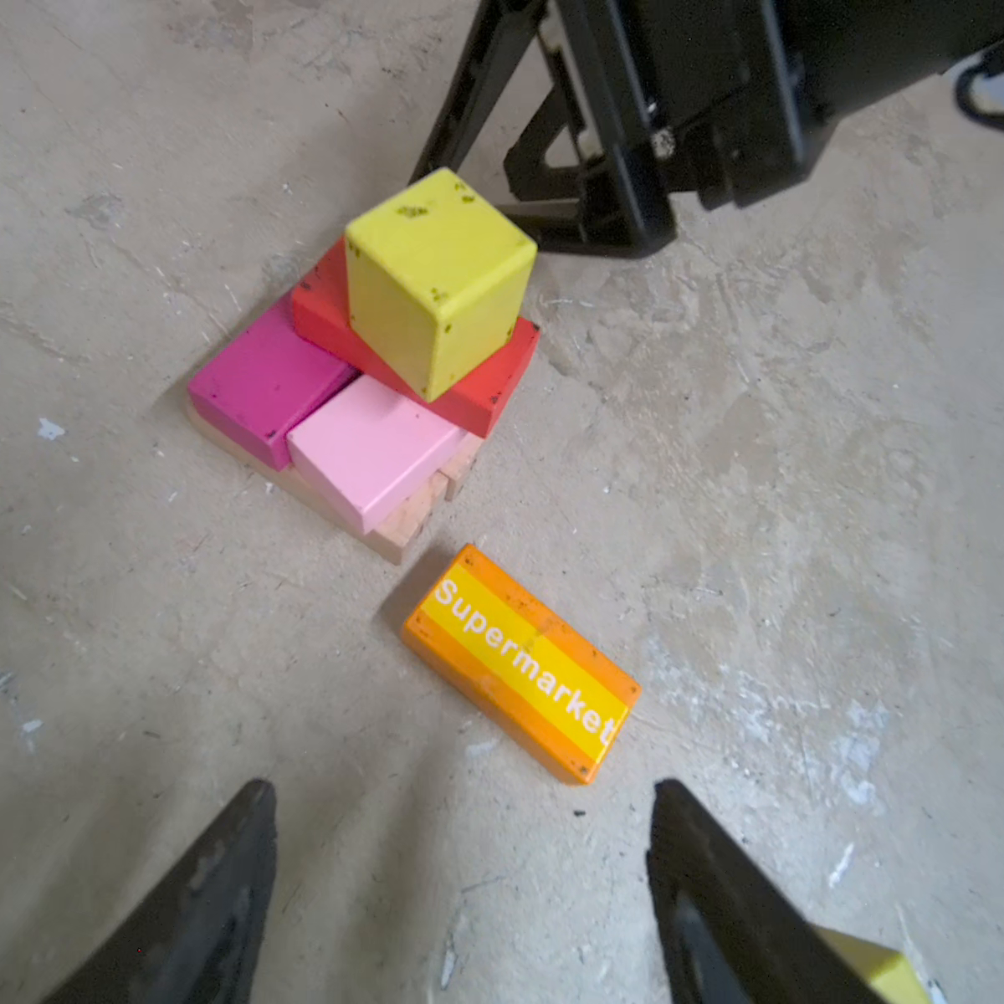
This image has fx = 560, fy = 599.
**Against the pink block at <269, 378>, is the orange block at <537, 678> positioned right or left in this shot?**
right

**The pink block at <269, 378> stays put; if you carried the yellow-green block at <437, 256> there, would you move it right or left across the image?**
left

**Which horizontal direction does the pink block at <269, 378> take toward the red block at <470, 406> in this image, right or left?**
right

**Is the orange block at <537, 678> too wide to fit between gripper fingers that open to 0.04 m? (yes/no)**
No.

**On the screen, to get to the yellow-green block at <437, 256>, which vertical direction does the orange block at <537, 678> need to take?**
up

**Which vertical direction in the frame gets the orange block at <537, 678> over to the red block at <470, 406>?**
up

